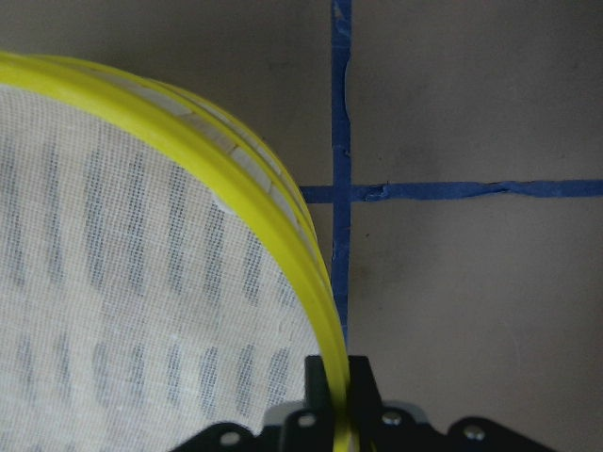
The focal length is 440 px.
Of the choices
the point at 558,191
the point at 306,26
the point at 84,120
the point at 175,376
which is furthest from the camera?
the point at 558,191

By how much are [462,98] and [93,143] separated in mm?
181

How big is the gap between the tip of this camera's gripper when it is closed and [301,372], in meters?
0.013

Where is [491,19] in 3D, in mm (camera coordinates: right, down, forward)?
(95, -105, 221)

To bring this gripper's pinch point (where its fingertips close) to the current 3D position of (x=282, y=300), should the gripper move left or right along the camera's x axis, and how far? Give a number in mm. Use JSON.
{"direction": "left", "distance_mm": 19}

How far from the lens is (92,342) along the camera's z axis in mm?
162

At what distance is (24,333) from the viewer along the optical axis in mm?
161

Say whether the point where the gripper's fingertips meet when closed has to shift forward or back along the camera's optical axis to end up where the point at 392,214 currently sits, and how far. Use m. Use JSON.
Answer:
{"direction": "forward", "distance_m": 0.088}

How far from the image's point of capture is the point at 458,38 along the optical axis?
223 millimetres

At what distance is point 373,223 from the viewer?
25.0cm

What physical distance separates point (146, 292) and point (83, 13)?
0.497ft

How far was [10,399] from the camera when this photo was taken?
0.545 feet

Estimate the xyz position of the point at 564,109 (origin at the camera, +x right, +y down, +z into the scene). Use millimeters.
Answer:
(140, -63, 234)

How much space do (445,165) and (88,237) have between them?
0.181 m

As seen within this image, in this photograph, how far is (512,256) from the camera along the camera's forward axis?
258mm

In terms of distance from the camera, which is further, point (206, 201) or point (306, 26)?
point (306, 26)

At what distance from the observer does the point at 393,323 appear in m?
0.268

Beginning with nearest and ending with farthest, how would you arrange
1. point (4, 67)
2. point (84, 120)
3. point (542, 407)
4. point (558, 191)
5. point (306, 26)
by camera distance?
point (4, 67)
point (84, 120)
point (306, 26)
point (558, 191)
point (542, 407)

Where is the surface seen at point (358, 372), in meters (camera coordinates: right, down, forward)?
(0.018, 0.048, 0.143)

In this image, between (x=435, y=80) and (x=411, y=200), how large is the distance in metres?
0.064

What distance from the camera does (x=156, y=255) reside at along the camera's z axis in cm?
15.3

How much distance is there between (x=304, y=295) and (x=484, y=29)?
7.13 inches

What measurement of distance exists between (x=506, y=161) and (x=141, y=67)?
0.200 metres

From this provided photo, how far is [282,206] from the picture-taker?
12.4 cm

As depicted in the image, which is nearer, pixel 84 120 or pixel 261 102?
pixel 84 120

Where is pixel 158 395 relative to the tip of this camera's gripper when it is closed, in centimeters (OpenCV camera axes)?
(-6.7, 0.7, 0.7)

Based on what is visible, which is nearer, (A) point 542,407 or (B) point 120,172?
(B) point 120,172
